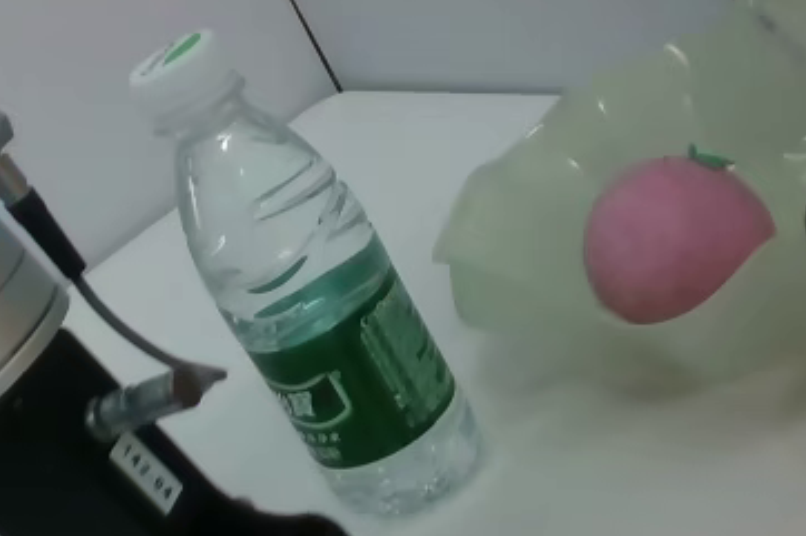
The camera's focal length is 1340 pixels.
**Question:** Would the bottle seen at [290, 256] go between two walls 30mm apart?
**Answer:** No.

